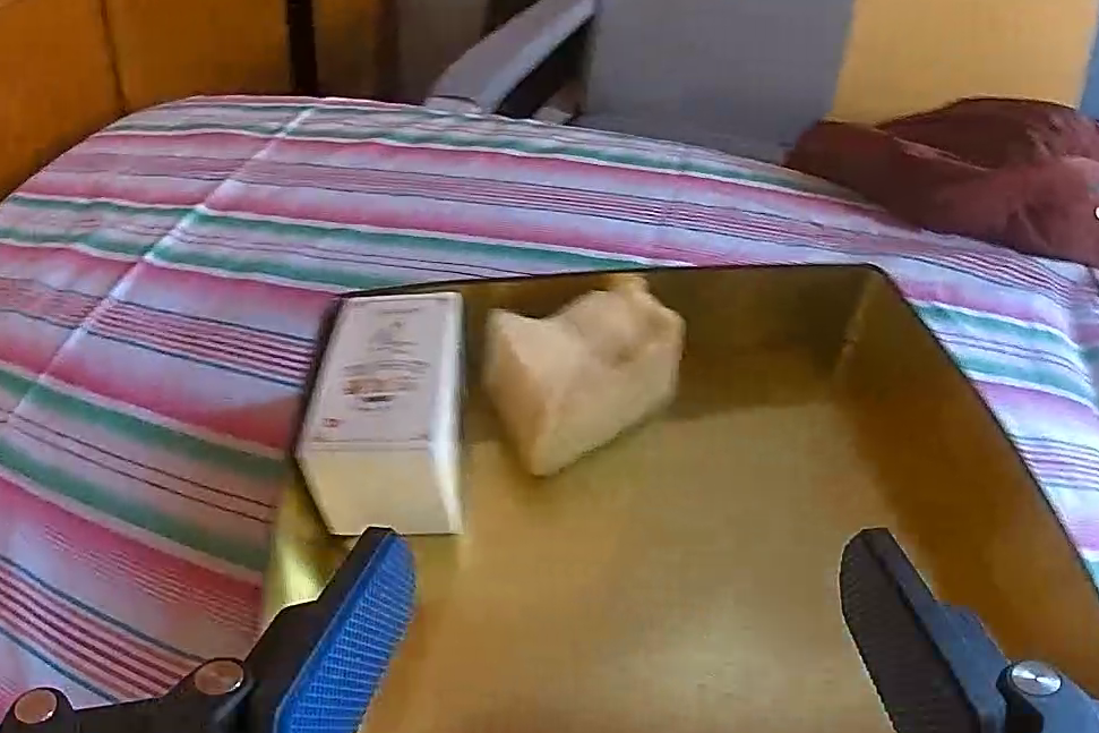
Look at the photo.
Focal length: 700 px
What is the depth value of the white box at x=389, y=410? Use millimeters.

240 millimeters

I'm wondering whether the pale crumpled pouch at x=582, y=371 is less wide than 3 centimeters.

no

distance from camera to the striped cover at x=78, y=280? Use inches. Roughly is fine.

14 inches

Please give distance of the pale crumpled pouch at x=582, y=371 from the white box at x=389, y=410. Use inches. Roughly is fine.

3 inches

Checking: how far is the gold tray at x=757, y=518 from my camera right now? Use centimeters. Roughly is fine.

28 centimeters

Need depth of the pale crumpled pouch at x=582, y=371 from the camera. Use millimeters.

275 millimeters

